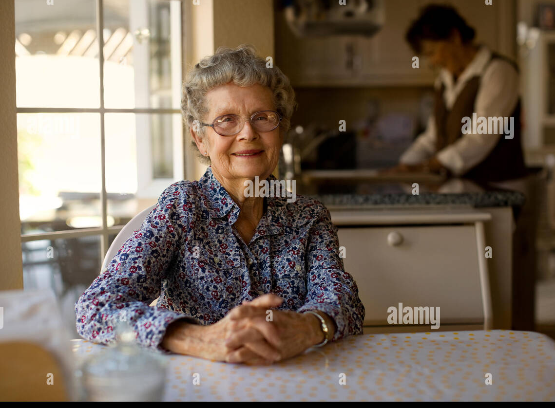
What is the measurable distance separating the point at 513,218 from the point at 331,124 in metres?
3.47

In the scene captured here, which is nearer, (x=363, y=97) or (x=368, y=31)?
(x=368, y=31)

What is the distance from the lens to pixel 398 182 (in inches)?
128

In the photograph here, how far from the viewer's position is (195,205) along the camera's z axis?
4.40 feet

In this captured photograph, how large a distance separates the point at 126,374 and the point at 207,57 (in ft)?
3.22

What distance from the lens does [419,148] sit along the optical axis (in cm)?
399

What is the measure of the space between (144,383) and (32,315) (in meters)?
0.13

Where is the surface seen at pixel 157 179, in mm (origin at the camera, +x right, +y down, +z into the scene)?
(-488, -100, 2437)

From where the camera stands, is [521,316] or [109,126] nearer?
[109,126]

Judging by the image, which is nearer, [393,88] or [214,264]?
[214,264]

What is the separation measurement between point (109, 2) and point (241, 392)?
5.99ft

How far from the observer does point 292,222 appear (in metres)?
1.42

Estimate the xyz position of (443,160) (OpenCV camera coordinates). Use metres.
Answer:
(0.86, -0.23, 3.14)

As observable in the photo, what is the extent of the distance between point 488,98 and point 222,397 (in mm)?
2760

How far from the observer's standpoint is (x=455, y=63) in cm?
341

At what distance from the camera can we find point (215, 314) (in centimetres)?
131

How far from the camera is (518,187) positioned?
3.21 m

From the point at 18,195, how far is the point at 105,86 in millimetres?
522

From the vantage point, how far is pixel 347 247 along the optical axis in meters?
1.98

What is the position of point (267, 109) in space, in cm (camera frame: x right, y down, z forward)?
(-2, -22, 139)

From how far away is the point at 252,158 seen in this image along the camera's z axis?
4.55ft
